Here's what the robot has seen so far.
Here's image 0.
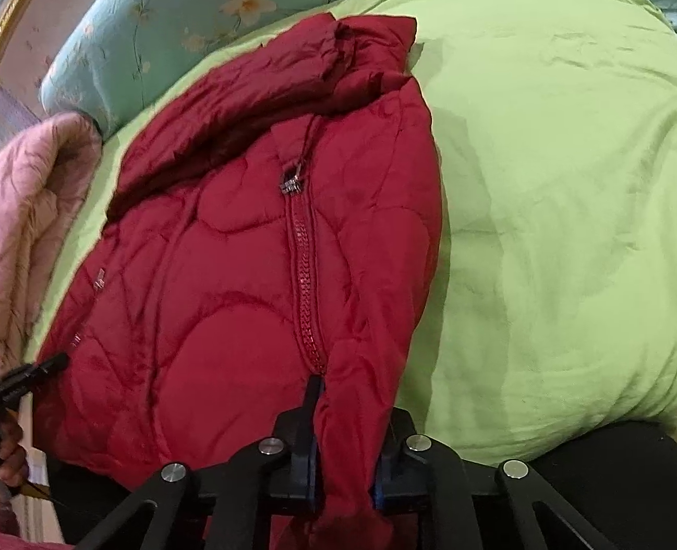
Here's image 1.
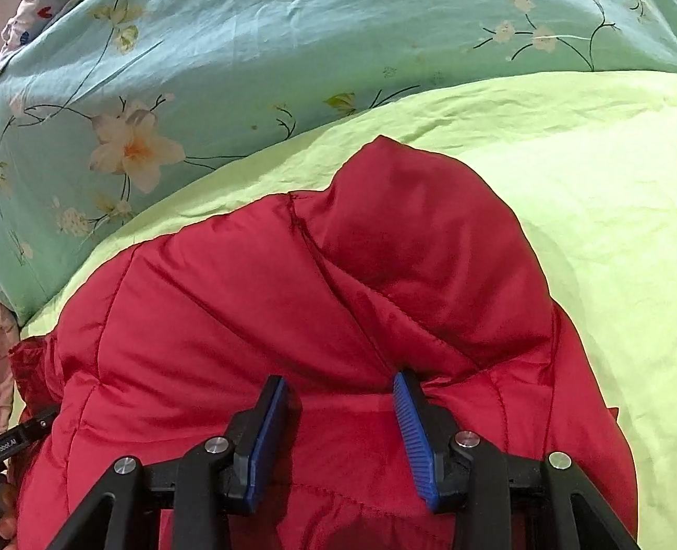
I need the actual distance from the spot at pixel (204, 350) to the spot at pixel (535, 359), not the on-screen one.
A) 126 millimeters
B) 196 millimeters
A)
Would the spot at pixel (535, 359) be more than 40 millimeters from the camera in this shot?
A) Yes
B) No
A)
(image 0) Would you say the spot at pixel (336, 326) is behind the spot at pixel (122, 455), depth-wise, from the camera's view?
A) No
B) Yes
A)
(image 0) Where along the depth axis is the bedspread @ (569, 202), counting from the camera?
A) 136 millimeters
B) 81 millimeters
A)
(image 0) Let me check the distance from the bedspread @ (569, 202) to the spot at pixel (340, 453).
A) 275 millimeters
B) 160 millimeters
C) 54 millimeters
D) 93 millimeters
B)
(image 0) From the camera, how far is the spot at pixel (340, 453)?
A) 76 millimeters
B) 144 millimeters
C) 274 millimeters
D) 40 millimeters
A)
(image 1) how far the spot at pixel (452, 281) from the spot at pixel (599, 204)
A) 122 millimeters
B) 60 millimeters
A)
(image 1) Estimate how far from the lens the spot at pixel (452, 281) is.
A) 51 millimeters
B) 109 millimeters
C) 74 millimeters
B)
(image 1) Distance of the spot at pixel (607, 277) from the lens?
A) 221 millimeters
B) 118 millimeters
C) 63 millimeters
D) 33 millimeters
B)
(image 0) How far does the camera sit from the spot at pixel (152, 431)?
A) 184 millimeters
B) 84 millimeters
A)
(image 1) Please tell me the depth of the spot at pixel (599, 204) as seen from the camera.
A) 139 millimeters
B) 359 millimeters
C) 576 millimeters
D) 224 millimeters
A)
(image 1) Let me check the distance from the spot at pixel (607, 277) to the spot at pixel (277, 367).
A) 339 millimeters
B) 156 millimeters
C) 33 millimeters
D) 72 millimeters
B)
